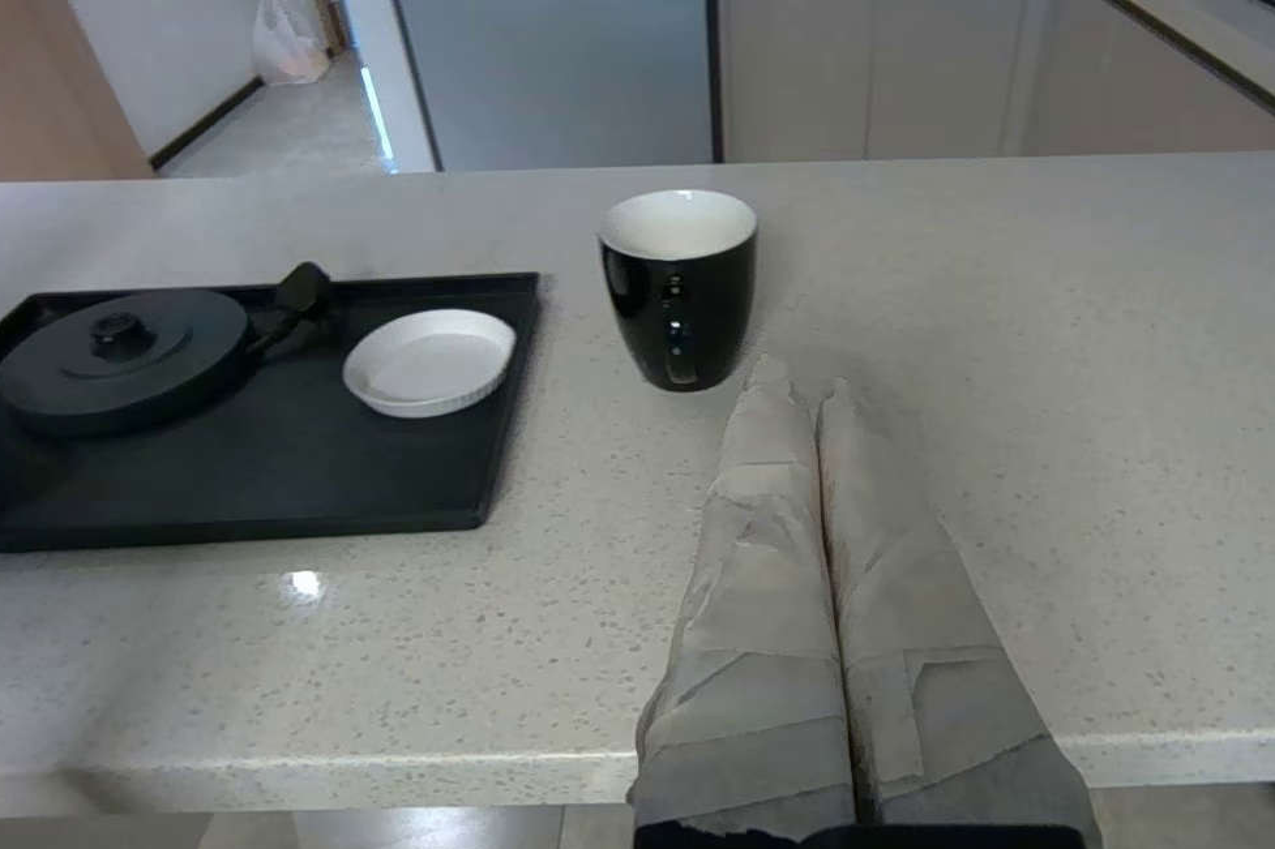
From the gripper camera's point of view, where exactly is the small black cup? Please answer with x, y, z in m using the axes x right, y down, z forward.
(-0.041, -0.144, 0.506)
